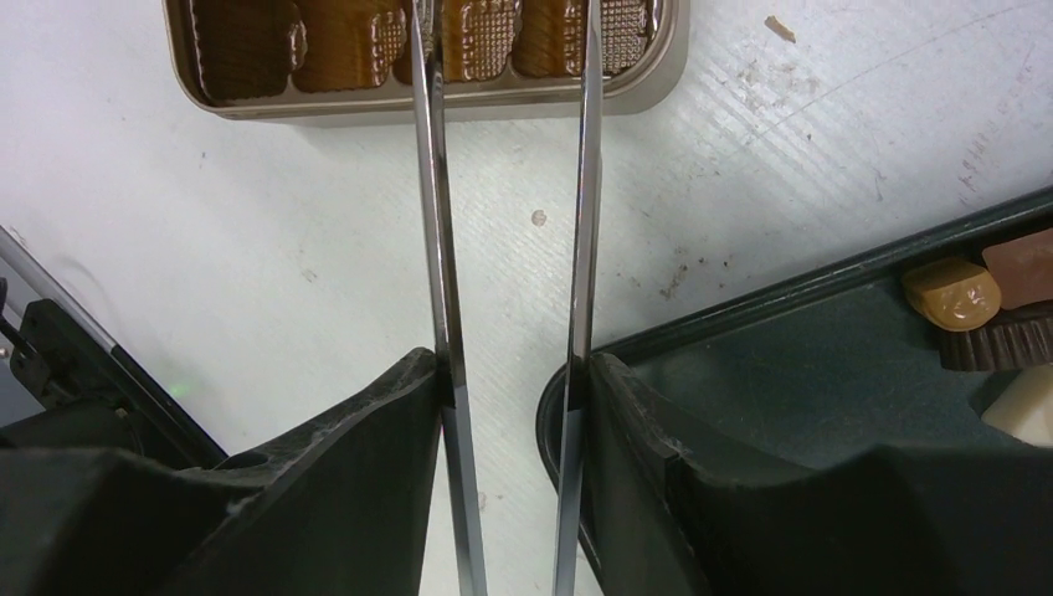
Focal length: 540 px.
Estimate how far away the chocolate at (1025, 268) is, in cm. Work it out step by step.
True size ≈ 2.1 cm
Endpoints: (1016, 239), (1036, 302)
Apparent size = √((1036 - 1016)² + (302 - 239)²) = 66 px
Distance from the camera = focal length · true size / apparent size = 540 · 2.1 / 66 = 17.2 cm
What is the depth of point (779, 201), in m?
0.197
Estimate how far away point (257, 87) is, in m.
0.228
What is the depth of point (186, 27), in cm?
20.2
